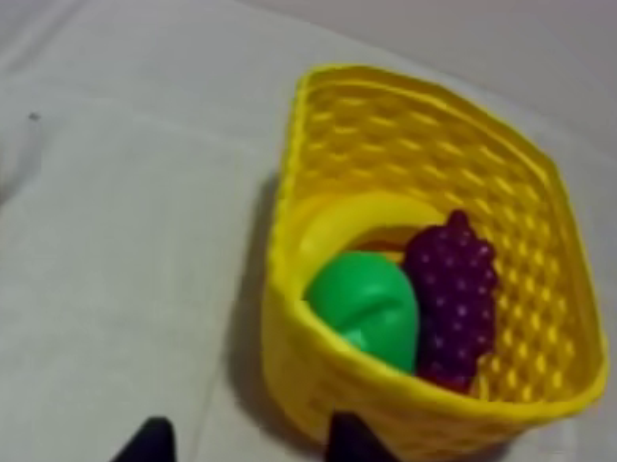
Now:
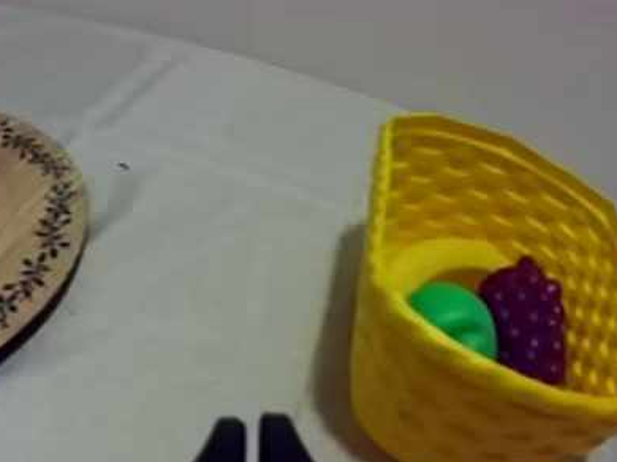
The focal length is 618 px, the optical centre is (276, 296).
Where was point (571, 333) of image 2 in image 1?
[504, 297]
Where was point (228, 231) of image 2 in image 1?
[142, 187]
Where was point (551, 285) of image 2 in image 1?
[483, 247]
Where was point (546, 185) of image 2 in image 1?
[483, 137]
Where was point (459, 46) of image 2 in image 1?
out of view
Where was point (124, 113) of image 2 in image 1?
[38, 55]
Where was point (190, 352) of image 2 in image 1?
[100, 328]
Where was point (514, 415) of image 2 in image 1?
[425, 416]
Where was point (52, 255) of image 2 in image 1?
out of view
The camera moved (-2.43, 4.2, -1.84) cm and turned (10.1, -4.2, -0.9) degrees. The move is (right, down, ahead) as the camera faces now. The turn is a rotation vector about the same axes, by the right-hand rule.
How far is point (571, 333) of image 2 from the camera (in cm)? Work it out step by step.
In image 1: (504, 297)
Lens distortion: too large to triangulate
Depth by eye ≈ 37.4 cm
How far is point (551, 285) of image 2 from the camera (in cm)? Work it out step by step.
In image 1: (483, 247)
Lens distortion: too large to triangulate
Depth by eye ≈ 37.4 cm
